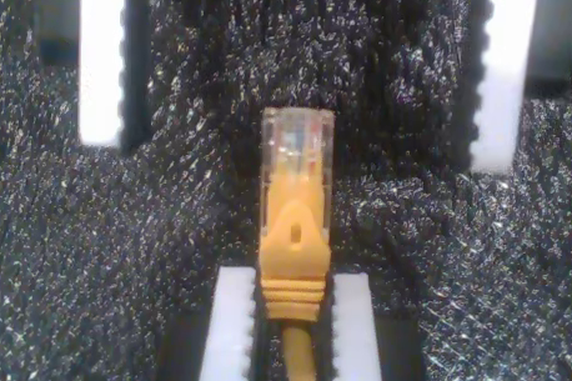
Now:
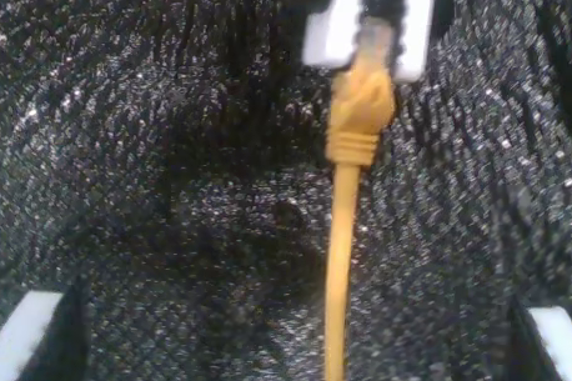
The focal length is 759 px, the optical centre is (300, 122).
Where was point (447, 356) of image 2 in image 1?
out of view
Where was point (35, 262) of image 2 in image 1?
[140, 263]
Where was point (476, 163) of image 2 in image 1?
out of view
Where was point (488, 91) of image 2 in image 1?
out of view
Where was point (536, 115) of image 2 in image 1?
out of view
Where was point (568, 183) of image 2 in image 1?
out of view
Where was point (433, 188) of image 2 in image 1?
out of view
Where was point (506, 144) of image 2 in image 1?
out of view
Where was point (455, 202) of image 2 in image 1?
out of view
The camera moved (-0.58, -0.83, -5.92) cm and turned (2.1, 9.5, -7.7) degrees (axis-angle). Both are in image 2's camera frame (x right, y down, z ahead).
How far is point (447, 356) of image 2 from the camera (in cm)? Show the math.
In image 1: out of view, so can't triangulate
Estimated depth: about 43.6 cm
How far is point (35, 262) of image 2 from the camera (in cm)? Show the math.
In image 1: (140, 263)
Lens distortion: small
Without the rotation = (140, 263) rotated by (-2.1, -9.5, 7.7) degrees = (-20, 267)
Disparity in x = -20 - 35 = -55 px
Pixels from centre = -20 - 300 = -320 px
Depth = (focal length * move right - pixels from centre * move ahead) / disparity = (759 * (-0.58) - (-320) * (-5.92)) / (-55) = (-440.22 - 1894.4) / (-55) = -2334.62 / (-55) = 42.4 cm
